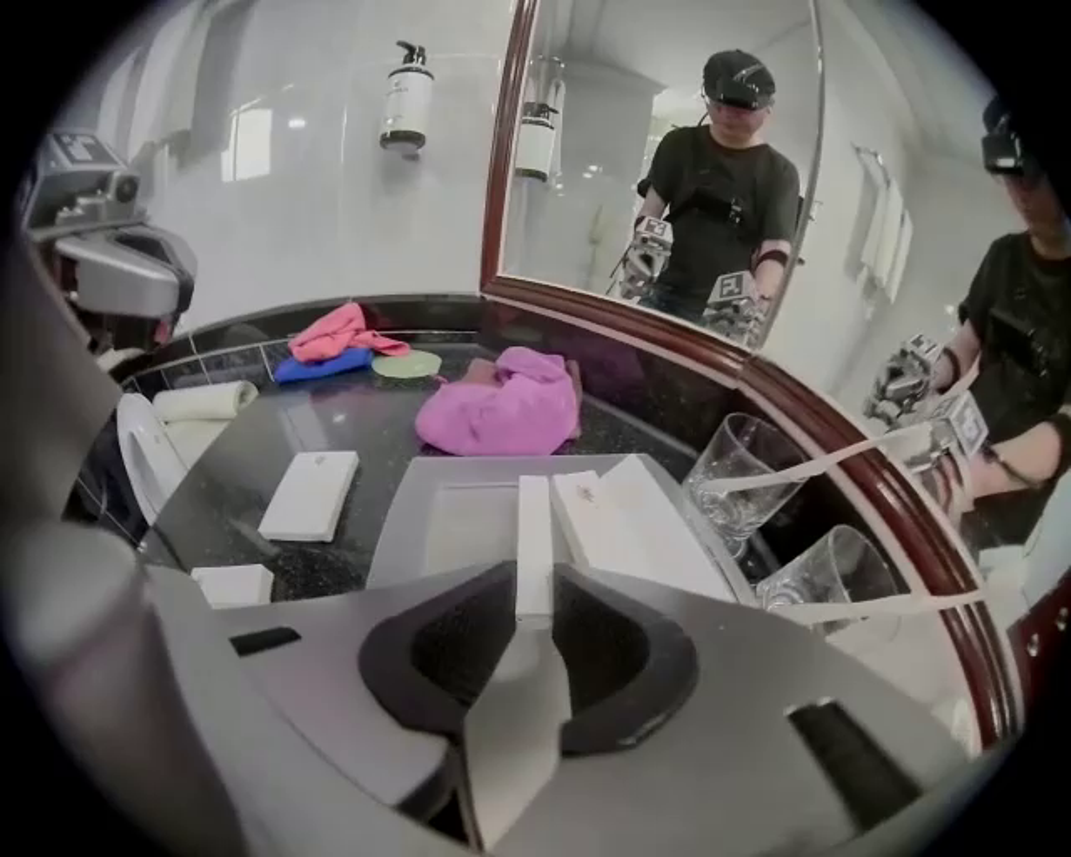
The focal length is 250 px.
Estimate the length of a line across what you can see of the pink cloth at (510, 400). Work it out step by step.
True size ≈ 15.8 cm
Endpoints: (427, 400), (576, 400)
Apparent size = 576 − 427 = 149 px
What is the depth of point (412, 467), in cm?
16.3
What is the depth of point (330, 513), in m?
0.149
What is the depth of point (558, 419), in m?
0.252
